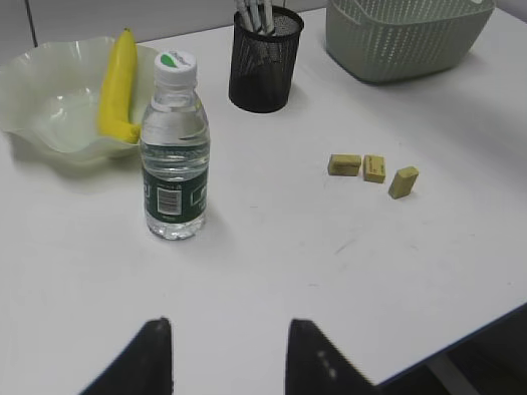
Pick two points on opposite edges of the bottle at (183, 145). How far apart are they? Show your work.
Physical size ≈ 5.5 cm
Edge pixels: (141, 145), (209, 145)
Apparent size = 209 - 141 = 68 px
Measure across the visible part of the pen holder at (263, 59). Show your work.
Physical size ≈ 7.4 cm
Edge pixels: (232, 57), (294, 61)
Apparent size = sqrt((294 - 232)^2 + (61 - 57)^2) = 62 px
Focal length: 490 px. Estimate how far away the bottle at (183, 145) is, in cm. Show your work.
Depth = focal length * physical size / apparent size = 490 * 5.5 / 68 = 39.6 cm
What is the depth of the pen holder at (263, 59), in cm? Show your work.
Depth = focal length * physical size / apparent size = 490 * 7.4 / 62 = 58.5 cm
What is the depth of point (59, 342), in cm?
38.8
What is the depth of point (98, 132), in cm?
53.7
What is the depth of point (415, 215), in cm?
51.0
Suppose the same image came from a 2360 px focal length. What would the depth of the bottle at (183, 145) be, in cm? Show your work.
Depth = focal length * physical size / apparent size = 2360 * 5.5 / 68 = 190.9 cm
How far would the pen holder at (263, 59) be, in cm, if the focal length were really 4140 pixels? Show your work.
Depth = focal length * physical size / apparent size = 4140 * 7.4 / 62 = 494.1 cm
